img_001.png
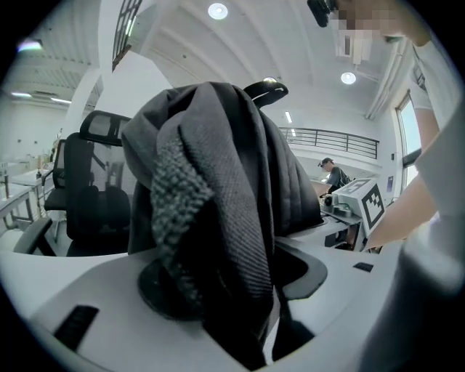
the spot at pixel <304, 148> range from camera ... 3.7 m
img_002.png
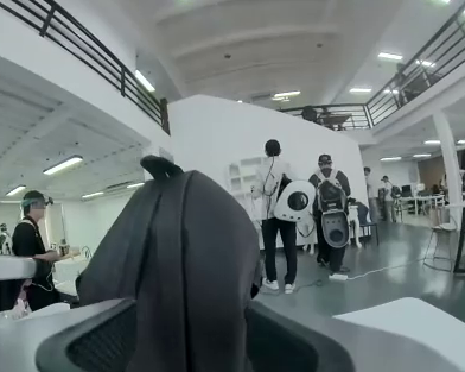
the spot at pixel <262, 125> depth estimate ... 3.6 m
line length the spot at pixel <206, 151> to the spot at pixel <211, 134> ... 0.4 m
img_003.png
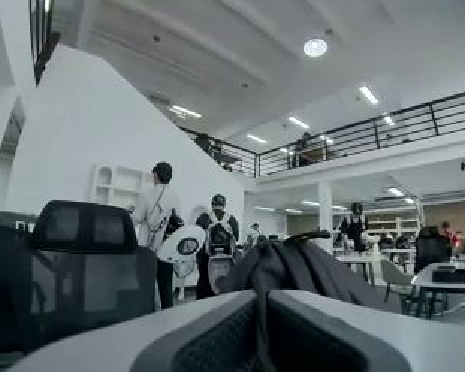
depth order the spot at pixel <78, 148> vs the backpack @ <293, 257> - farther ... the spot at pixel <78, 148>
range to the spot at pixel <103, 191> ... 2.9 m
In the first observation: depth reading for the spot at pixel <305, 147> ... 3.7 m
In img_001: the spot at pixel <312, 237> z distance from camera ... 0.1 m
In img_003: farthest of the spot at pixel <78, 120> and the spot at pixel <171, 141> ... the spot at pixel <171, 141>
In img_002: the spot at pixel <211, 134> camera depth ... 3.6 m
